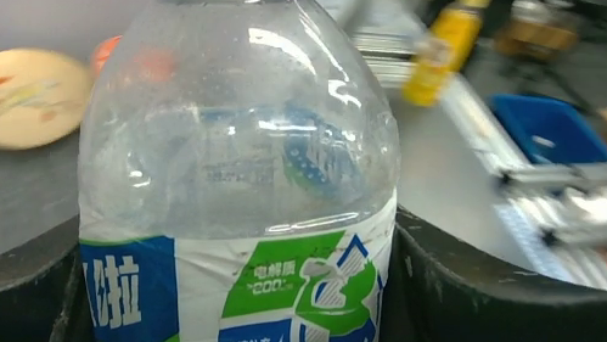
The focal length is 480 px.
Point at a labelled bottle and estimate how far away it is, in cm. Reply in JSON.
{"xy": [239, 163], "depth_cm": 7.4}
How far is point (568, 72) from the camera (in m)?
2.868
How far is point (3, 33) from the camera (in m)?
0.717
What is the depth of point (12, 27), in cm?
71.5
